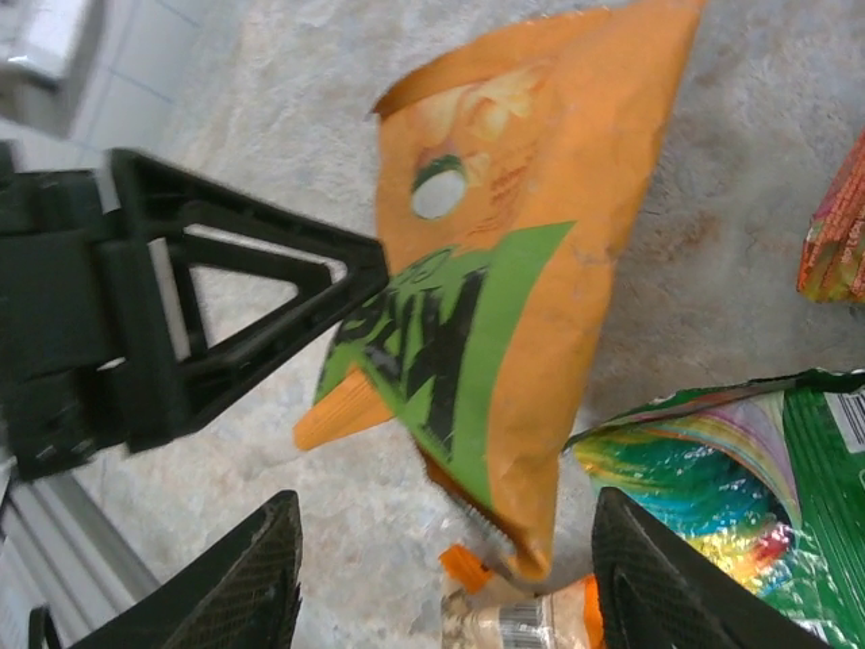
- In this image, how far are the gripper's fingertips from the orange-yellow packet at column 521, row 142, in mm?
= 117
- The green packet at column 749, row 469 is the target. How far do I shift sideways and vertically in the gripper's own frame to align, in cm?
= right by 8.2, down by 2.5
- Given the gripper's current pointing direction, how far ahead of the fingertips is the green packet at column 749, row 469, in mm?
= 42
